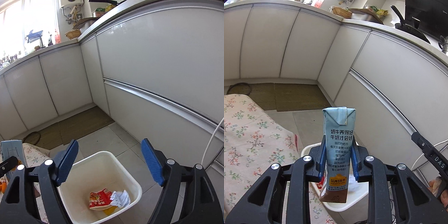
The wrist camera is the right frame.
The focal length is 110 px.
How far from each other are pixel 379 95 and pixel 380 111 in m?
0.090

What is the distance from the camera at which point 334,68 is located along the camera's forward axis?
84.9cm

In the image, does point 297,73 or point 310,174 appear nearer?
point 310,174

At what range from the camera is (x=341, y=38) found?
2.443ft

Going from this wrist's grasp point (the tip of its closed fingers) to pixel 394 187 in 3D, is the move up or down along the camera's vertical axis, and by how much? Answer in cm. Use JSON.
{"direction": "down", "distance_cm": 2.0}

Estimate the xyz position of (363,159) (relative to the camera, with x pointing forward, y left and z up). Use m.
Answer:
(0.077, -0.022, -0.038)

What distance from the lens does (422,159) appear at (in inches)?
13.33

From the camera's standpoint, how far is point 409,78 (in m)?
0.392

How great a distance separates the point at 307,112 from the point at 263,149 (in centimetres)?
58.3

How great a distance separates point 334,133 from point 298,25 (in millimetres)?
910

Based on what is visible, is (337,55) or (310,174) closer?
(310,174)

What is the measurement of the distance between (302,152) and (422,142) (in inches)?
11.81

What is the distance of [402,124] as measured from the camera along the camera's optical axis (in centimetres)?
44.0

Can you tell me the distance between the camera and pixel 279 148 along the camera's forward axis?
0.265 metres

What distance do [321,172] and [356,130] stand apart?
2.141 ft

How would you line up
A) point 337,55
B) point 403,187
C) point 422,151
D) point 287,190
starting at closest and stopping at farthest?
point 403,187 < point 287,190 < point 422,151 < point 337,55

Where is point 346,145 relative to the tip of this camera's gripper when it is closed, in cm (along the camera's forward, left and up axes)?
(-3.6, -0.5, 0.5)

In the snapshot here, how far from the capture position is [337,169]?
0.095 metres

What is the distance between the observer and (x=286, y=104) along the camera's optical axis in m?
0.777

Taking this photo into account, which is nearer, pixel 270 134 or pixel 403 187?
pixel 403 187

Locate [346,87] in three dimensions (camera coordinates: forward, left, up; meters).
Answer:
(0.750, -0.073, 0.179)

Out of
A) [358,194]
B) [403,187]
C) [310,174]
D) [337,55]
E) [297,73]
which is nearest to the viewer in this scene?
[403,187]

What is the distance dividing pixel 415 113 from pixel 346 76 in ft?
1.717

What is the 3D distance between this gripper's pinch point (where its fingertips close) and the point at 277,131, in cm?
26.7

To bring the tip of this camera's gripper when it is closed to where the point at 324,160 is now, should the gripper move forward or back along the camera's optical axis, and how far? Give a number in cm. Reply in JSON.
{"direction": "back", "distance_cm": 4.7}

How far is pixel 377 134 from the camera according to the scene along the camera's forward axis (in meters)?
0.561

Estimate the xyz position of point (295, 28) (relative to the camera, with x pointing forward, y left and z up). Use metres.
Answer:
(0.597, 0.329, 0.658)
